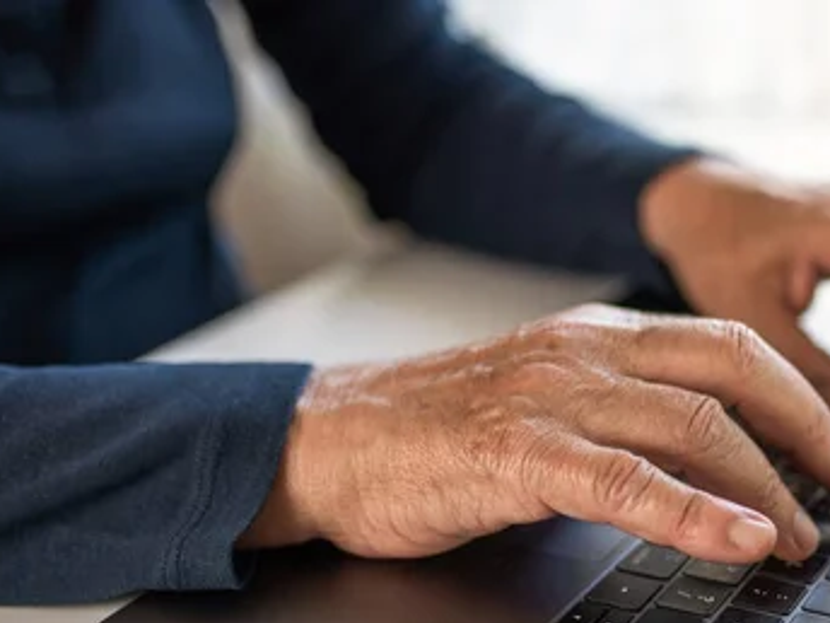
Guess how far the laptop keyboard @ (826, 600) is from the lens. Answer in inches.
27.7 inches
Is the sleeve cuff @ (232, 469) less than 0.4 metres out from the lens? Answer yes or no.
No
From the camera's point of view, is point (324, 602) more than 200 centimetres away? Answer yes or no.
No
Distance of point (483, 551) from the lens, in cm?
74.2 centimetres
